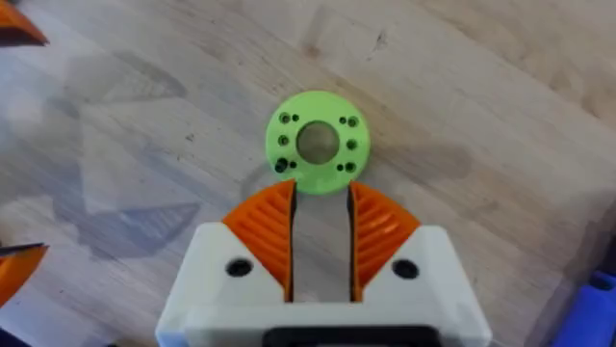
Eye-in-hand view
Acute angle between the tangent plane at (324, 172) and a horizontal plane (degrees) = 3
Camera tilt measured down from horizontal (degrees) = 87
